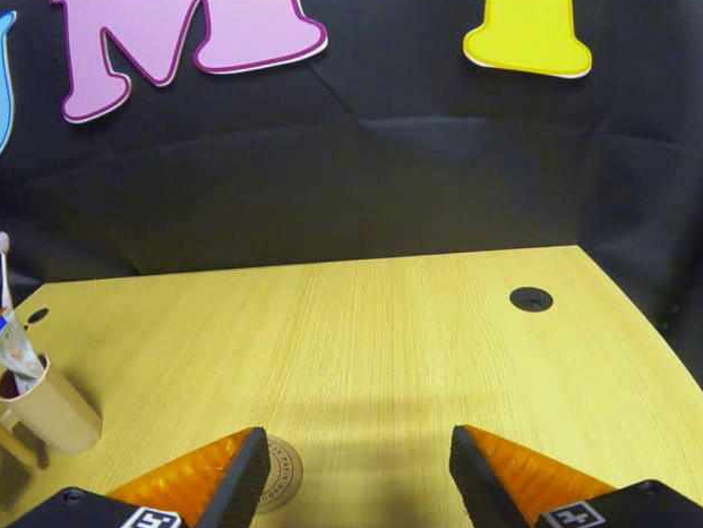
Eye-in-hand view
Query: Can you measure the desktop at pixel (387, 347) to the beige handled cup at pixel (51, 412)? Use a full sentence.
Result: The vector from the desktop at pixel (387, 347) to the beige handled cup at pixel (51, 412) has a length of 13.9 in.
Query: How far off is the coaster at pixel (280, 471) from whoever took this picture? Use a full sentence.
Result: Measured from the camera, the coaster at pixel (280, 471) is 9.5 in away.
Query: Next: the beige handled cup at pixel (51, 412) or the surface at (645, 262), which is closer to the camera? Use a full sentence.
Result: Comparing how far the beige handled cup at pixel (51, 412) and the surface at (645, 262) are from the camera, the nearer is the beige handled cup at pixel (51, 412).
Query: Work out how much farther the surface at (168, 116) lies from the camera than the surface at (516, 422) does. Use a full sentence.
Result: The additional distance from the camera to the surface at (168, 116), beyond the surface at (516, 422), is 5.0 in.
